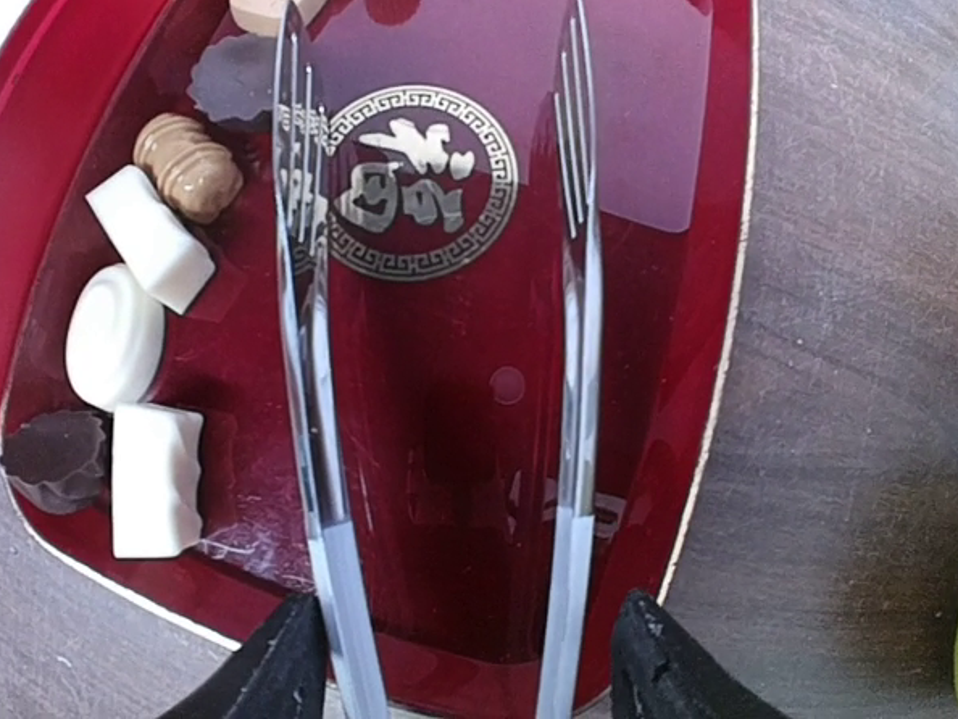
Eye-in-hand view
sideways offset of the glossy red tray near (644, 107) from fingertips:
Right: 5.0 cm
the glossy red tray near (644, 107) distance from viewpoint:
13.9 cm
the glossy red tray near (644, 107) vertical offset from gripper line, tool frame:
Up: 8.8 cm
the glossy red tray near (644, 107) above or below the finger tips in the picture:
Above
